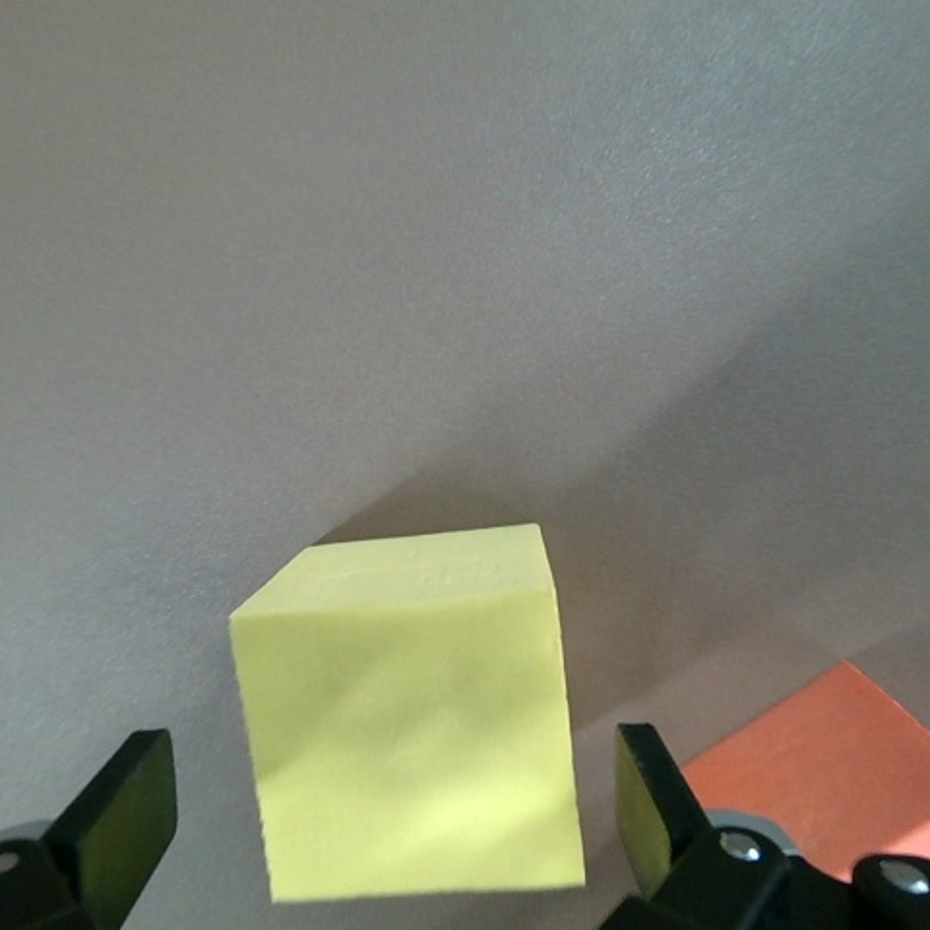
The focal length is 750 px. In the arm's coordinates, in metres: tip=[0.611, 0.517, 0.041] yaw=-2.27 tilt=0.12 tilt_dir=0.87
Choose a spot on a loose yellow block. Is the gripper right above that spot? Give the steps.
Loose yellow block: at (411, 708)
Where the gripper would land: (395, 741)
Gap right in the image ≈ 0.007 m
Gap up in the image ≈ 0.018 m
Image right, in the arm's axes = (cos(yaw), sin(yaw)) = (cos(-2.27), sin(-2.27)) = (-0.644, -0.765)
Image up, in the arm's axes = (-sin(yaw), cos(yaw)) = (0.765, -0.644)
Move = gap right * image right + gap up * image up = 0.007 * (-0.644, -0.765) + 0.018 * (0.765, -0.644) = (0.009, -0.017) m
Target = tip + move = (0.611, 0.517) + (0.009, -0.017) = (0.620, 0.500) m
Length of the move = sqrt(0.009^2 + (-0.017)^2) = 0.019 m
Lined up (within 0.02 m)? 0.019 < 0.02, so yes
